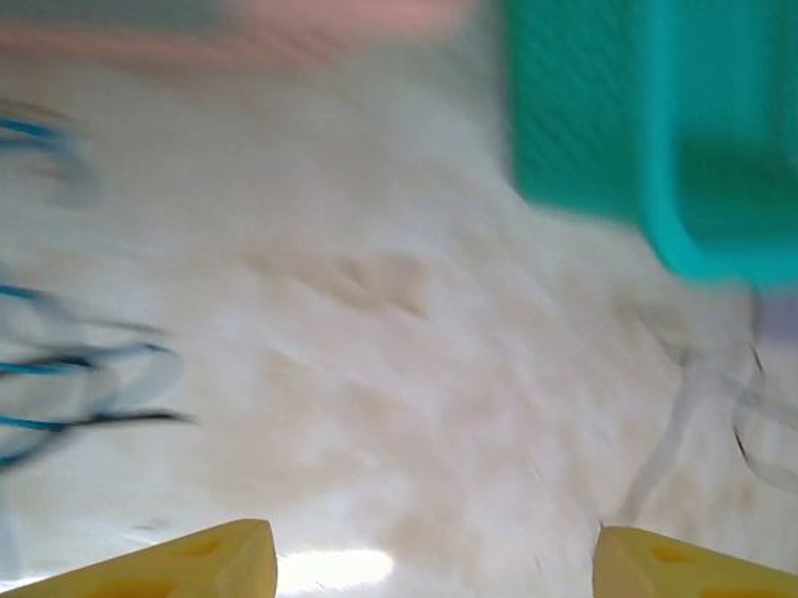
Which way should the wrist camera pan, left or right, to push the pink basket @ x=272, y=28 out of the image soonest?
right
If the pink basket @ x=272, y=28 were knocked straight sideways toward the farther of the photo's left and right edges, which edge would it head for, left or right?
right
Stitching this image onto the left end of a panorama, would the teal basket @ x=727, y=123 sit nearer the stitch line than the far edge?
yes
